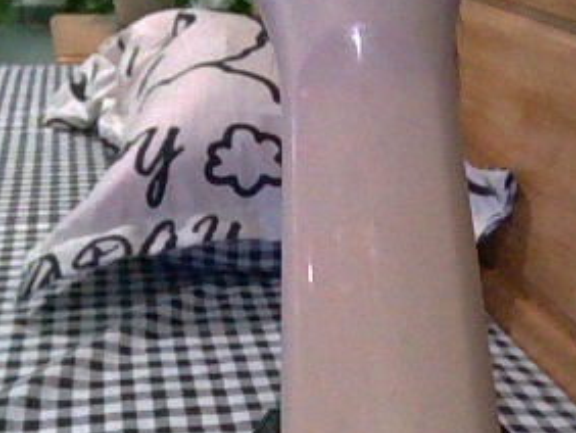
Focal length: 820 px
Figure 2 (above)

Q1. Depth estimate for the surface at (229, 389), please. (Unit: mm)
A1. 604 mm.

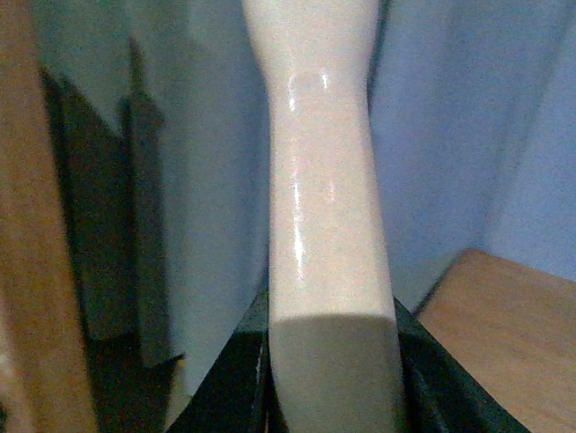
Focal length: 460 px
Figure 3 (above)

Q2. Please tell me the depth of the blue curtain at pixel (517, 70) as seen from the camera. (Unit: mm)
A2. 552 mm.

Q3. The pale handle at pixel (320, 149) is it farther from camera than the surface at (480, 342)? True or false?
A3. False.

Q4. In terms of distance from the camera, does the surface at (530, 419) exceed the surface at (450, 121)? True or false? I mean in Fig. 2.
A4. True.

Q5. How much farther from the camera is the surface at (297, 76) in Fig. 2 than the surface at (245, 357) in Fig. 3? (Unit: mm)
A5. 34 mm.

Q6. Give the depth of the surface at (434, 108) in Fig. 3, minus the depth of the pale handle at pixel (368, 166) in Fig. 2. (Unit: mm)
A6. 456 mm.

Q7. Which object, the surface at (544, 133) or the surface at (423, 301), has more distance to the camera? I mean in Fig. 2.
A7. The surface at (544, 133).

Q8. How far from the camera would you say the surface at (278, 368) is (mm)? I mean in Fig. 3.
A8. 79 mm.

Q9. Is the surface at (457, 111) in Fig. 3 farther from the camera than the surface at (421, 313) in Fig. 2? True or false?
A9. True.

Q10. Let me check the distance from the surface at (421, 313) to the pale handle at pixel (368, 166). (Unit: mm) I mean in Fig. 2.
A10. 21 mm.

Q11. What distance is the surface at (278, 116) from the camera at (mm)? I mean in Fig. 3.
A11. 99 mm.

